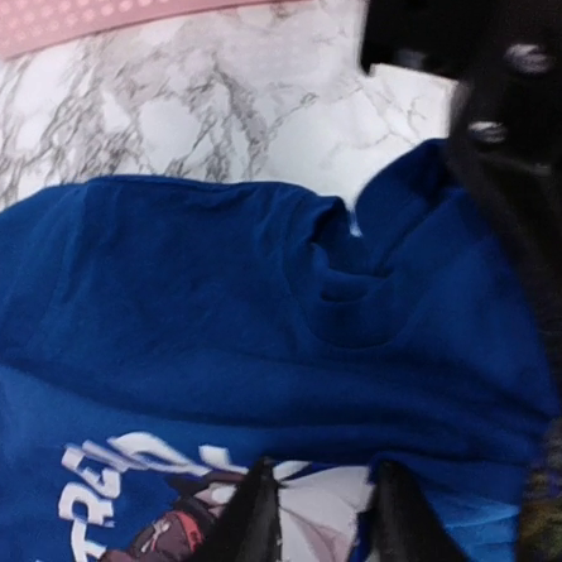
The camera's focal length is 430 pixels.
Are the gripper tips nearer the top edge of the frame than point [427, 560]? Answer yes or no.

yes

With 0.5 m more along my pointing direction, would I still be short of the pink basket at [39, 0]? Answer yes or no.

no

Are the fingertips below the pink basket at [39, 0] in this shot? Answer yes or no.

yes

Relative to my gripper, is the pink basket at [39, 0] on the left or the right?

left

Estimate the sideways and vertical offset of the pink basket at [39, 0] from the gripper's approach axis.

0.203 m left; 0.155 m up

